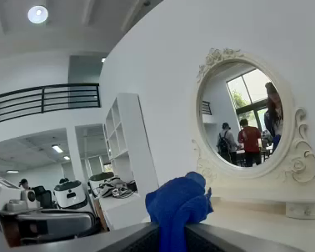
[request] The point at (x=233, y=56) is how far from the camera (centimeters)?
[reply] 56.0 centimeters
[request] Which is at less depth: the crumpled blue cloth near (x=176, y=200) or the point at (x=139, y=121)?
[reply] The crumpled blue cloth near (x=176, y=200)
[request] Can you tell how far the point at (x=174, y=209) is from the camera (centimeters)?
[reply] 9.1 centimeters
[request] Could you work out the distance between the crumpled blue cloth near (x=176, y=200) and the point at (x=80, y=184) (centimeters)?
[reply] 259.9 centimeters
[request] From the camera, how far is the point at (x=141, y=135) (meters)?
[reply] 1.402 meters
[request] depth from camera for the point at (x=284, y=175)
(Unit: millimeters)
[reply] 356 millimeters
